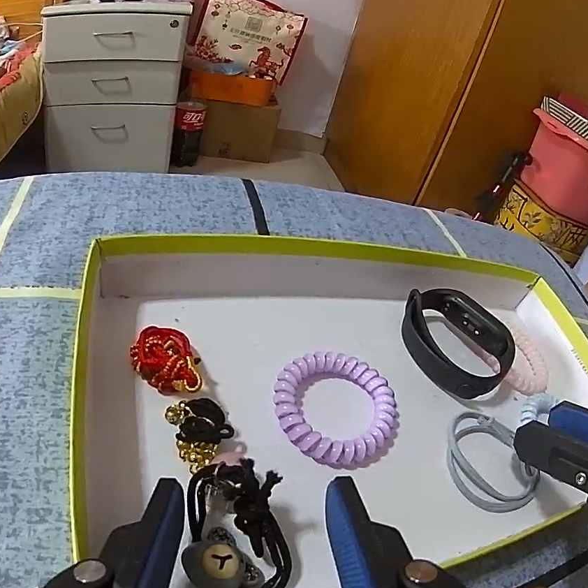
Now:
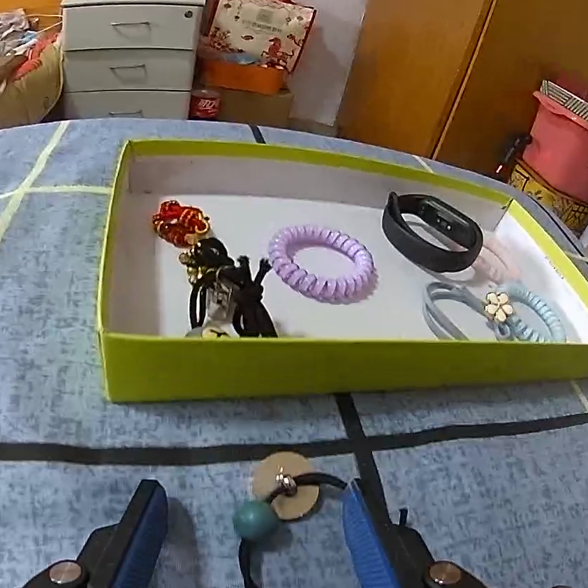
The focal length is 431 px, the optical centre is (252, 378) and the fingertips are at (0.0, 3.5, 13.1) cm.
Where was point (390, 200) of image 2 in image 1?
[411, 300]
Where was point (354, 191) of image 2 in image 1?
[368, 285]
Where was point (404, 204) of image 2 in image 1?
[426, 302]
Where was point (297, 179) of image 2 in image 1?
[303, 276]
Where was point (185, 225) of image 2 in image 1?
[172, 375]
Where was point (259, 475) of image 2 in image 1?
out of view
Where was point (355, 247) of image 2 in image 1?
[375, 381]
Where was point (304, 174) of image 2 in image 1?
[311, 270]
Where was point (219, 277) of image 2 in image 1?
[219, 475]
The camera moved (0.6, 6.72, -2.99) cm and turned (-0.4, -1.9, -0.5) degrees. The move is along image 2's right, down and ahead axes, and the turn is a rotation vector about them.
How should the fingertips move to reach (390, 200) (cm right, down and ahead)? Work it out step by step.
In image 1: (411, 300)
Lens distortion: too large to triangulate
Estimated depth ≈ 23.5 cm
Right of the camera ≈ 8.3 cm
Down from the camera ≈ -10.8 cm
Offset = (right, down, depth) - fingertips = (8.3, -10.8, 23.5) - (0.0, 3.5, 13.1) = (8.3, -14.3, 10.4) cm
Would the fingertips close on that exact spot? no
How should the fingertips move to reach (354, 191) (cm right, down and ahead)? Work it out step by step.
In image 1: (368, 285)
Lens distortion: too large to triangulate
Estimated depth ≈ 24.8 cm
Right of the camera ≈ 6.4 cm
Down from the camera ≈ -11.8 cm
Offset = (right, down, depth) - fingertips = (6.4, -11.8, 24.8) - (0.0, 3.5, 13.1) = (6.4, -15.3, 11.7) cm
Would the fingertips close on that exact spot? no
